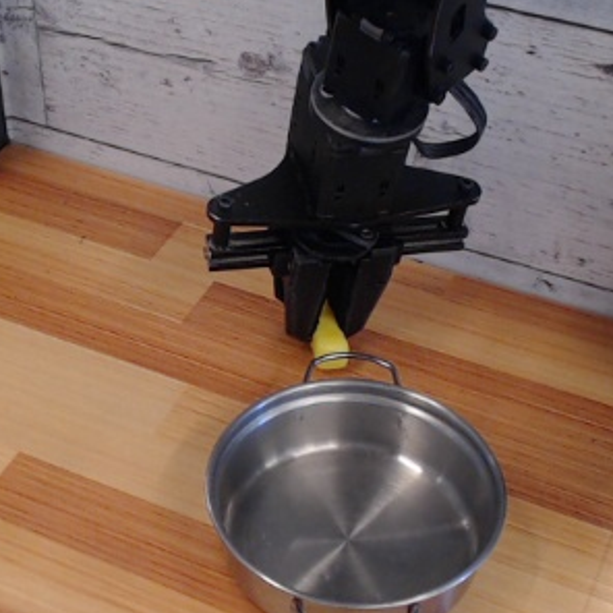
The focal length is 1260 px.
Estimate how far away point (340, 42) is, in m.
0.400
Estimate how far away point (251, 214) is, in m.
0.446
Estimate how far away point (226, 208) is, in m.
0.446
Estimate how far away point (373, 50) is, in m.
0.393
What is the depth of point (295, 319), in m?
0.485
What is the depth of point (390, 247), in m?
0.465
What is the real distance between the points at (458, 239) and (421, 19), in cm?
10.8
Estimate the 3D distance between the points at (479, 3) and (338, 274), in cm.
14.0
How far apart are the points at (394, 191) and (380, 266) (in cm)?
3.5
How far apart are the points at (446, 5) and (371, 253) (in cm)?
11.7
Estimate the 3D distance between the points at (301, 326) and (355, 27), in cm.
13.0
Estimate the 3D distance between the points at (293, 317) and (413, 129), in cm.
9.7
